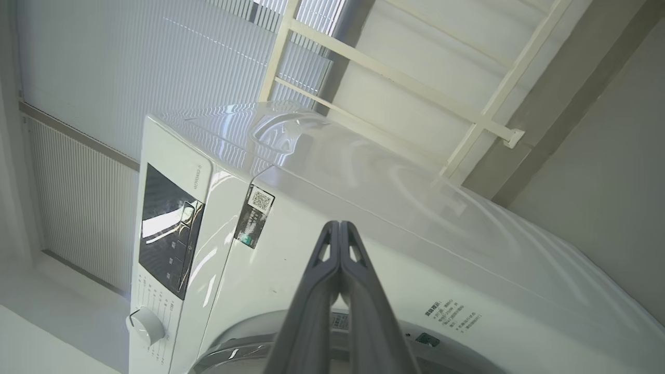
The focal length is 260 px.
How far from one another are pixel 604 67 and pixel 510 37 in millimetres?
297

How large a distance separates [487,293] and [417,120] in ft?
2.790

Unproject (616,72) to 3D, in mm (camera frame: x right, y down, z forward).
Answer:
(836, -323, 715)

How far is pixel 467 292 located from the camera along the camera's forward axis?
22.5cm

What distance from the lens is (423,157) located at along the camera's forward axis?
1011mm

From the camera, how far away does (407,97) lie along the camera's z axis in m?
0.962

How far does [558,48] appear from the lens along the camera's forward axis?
2.725 feet

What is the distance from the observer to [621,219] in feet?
1.922

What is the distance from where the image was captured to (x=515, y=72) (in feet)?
2.864

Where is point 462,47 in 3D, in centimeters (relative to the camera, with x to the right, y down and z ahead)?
(45.5, -47.0, 89.2)

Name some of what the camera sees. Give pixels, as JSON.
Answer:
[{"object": "dark control panel", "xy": [169, 234]}, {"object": "machine", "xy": [388, 270]}]

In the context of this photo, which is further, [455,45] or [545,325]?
[455,45]

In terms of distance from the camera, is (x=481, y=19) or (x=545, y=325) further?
(x=481, y=19)

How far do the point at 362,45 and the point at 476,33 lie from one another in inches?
15.11

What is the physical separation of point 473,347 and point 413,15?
98.2 cm

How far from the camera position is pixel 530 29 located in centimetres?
83.4

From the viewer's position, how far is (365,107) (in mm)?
1005
